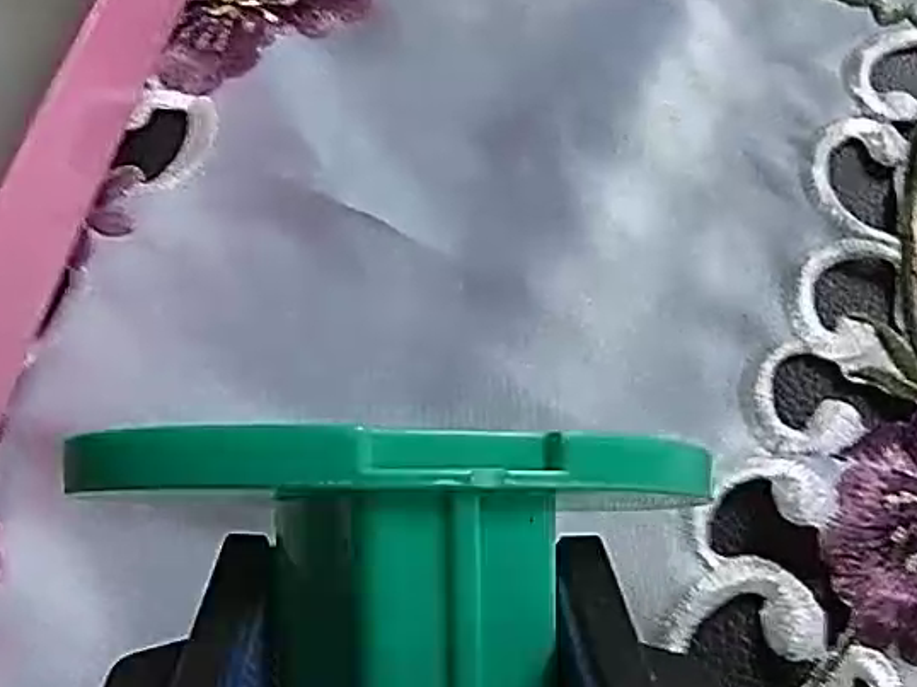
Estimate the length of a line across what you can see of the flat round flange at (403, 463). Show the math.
Real size ≈ 6.9 cm
Opposite edges: (65, 455), (709, 471)
Size in the image = √((709 − 65)² + (471 − 455)²) = 644 px
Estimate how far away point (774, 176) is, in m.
0.196
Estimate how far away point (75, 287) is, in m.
0.196
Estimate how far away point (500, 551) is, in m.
0.103
